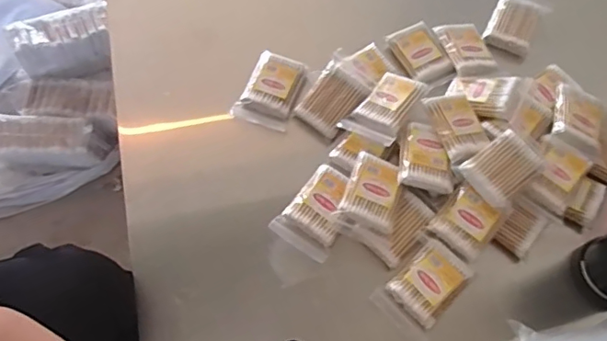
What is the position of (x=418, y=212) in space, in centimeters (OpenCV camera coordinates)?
(11.9, 4.4, 53.3)

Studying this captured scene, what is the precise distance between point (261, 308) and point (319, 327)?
0.06m

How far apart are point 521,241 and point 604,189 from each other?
11.6 cm

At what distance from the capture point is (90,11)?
1.01m

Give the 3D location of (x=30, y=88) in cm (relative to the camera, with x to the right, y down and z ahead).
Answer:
(-52.1, -15.6, 99.6)

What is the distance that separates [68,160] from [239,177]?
0.59 metres

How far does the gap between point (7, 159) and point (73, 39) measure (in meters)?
0.26

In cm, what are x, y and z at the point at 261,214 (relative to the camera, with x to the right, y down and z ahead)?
(-4.3, 4.6, 53.7)

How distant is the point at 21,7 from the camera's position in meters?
0.97

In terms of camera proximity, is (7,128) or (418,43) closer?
(418,43)

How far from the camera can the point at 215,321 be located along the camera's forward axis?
499 mm

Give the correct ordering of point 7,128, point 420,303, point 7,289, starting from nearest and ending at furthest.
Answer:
1. point 7,289
2. point 420,303
3. point 7,128

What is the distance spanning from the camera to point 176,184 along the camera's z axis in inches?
21.98

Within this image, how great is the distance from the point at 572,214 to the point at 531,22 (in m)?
0.26

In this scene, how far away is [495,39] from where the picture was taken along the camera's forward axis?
635 mm

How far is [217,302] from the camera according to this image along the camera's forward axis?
504 mm

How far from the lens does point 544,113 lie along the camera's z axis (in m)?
0.56

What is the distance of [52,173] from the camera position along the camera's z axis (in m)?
1.00

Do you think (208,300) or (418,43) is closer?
(208,300)

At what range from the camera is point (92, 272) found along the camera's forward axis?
0.47 m

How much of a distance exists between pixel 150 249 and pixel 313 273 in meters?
0.17

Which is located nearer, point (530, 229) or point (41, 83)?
point (530, 229)

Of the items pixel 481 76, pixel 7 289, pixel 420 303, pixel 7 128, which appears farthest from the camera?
pixel 7 128
